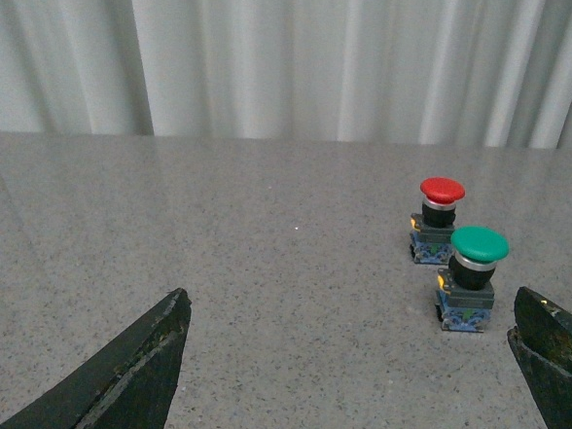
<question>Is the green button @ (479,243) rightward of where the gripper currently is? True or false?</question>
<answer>true</answer>
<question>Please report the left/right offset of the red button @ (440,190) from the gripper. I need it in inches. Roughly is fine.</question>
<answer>4 inches right</answer>
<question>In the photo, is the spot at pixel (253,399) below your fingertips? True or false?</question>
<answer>true</answer>
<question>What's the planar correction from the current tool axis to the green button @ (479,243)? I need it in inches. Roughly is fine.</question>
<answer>4 inches right; 3 inches down</answer>
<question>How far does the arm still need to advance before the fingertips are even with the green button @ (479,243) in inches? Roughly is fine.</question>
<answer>5 inches</answer>
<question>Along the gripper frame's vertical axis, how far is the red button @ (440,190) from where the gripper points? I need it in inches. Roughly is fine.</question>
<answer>3 inches down</answer>
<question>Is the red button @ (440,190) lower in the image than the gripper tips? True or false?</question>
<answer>false</answer>
